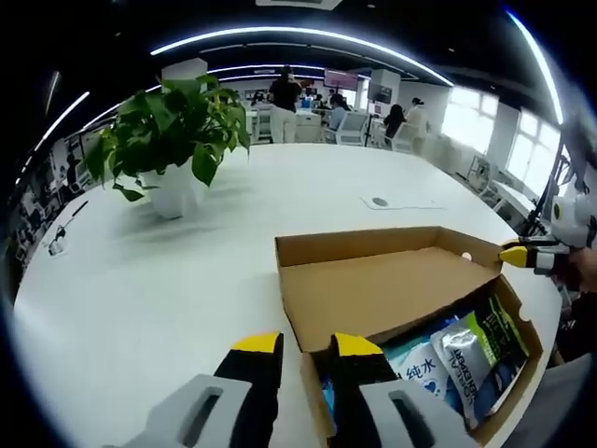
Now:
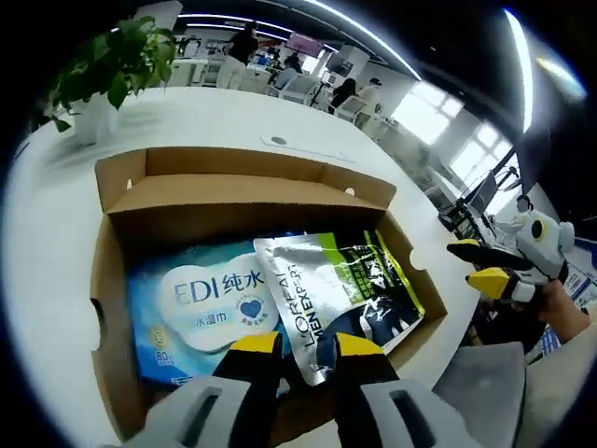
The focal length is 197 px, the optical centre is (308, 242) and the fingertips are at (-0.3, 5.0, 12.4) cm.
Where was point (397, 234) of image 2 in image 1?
[510, 294]
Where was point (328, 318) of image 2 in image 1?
[480, 382]
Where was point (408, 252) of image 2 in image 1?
[517, 308]
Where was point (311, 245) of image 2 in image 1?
[463, 328]
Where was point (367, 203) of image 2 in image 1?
[487, 269]
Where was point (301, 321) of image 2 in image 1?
[465, 388]
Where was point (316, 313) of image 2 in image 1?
[473, 380]
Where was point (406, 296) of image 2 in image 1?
[517, 345]
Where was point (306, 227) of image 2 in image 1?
[455, 311]
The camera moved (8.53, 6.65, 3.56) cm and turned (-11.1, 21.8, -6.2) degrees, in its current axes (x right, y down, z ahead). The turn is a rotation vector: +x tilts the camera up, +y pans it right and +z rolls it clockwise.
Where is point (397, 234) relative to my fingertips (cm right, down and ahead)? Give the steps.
Same point in image 1: (510, 294)
Lens distortion: too large to triangulate
Depth ≈ 22.1 cm
Right of the camera ≈ 10.9 cm
Down from the camera ≈ -1.0 cm
Offset = (right, down, depth) - fingertips = (10.9, -1.0, 22.1) - (-0.3, 5.0, 12.4) = (11.2, -6.0, 9.7) cm
Between the fingers? no
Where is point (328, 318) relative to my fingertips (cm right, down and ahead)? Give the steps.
Same point in image 1: (480, 382)
Lens distortion: too large to triangulate
Depth ≈ 13.7 cm
Right of the camera ≈ 1.5 cm
Down from the camera ≈ 5.6 cm
Offset = (right, down, depth) - fingertips = (1.5, 5.6, 13.7) - (-0.3, 5.0, 12.4) = (1.8, 0.6, 1.3) cm
Between the fingers? maybe
